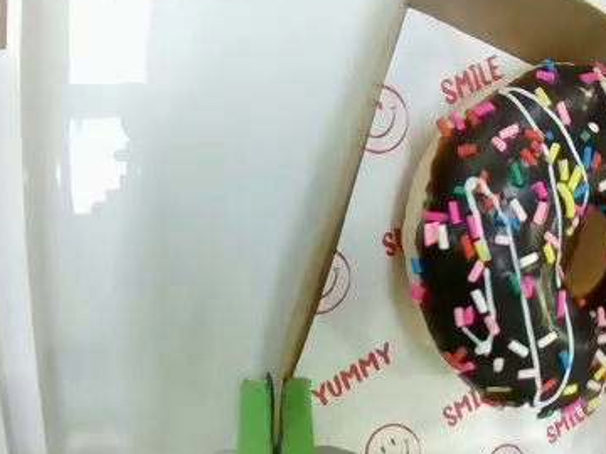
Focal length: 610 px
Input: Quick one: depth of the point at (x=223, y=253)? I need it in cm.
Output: 15.2 cm
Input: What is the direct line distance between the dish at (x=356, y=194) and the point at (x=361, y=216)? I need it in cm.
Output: 0.6 cm
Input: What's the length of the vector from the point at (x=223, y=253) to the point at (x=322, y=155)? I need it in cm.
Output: 3.5 cm
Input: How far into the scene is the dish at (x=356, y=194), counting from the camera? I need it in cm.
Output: 15.6 cm
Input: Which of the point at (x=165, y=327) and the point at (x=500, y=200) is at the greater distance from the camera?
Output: The point at (x=165, y=327)
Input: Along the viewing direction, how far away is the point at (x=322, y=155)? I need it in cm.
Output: 15.2 cm
